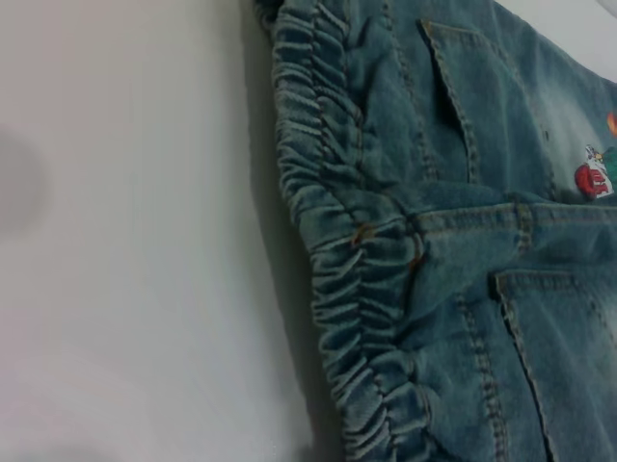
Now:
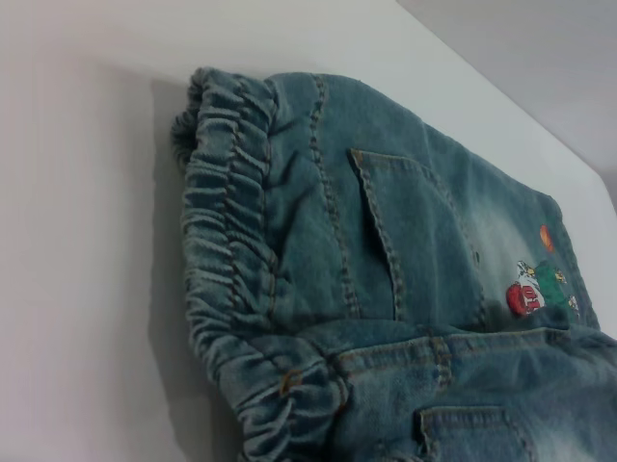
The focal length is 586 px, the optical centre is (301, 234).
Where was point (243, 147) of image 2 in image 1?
[325, 5]
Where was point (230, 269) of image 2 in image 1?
[319, 121]
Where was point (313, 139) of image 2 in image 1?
[385, 6]
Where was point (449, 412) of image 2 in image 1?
[522, 275]
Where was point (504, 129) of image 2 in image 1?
[570, 14]
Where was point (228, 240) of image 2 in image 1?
[315, 94]
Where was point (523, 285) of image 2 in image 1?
[591, 168]
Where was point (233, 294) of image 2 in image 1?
[322, 144]
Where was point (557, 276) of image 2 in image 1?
out of view
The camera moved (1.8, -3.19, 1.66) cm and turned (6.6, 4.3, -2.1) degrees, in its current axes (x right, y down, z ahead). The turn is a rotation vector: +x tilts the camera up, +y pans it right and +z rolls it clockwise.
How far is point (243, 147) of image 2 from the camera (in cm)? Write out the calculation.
Same point in image 1: (325, 5)
Lens distortion: small
With the camera's turn undone = (325, 5) rotated by (-6.6, -4.3, 2.1) degrees = (288, 80)
Shift in y = 80 - 147 = -67 px
Pixels from centre = 80 - 234 = -154 px
Depth = (focal length · move down - pixels from centre · move ahead) / shift = (586 · (-3.19) - (-154) · 1.66) / (-67) = (-1869.34 - (-255.64)) / (-67) = -1613.7 / (-67) = 24.1 cm
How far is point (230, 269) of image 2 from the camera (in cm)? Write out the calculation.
Same point in image 1: (319, 121)
Lens distortion: small
With the camera's turn undone = (319, 121) rotated by (-6.6, -4.3, 2.1) degrees = (278, 190)
Shift in y = 190 - 269 = -79 px
Pixels from centre = 190 - 234 = -44 px
Depth = (focal length · move down - pixels from centre · move ahead) / shift = (586 · (-3.19) - (-44) · 1.66) / (-79) = (-1869.34 - (-73.04)) / (-79) = -1796.3 / (-79) = 22.7 cm
